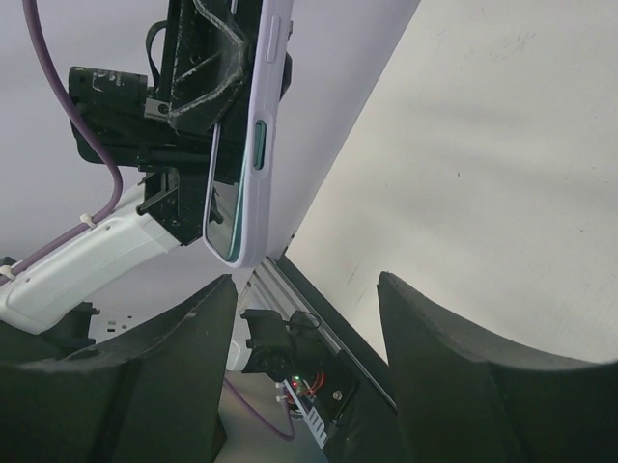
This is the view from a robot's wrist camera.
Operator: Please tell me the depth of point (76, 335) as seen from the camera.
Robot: About 408 millimetres
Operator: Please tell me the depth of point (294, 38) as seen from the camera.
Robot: About 709 millimetres
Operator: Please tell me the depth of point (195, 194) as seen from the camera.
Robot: About 322 millimetres
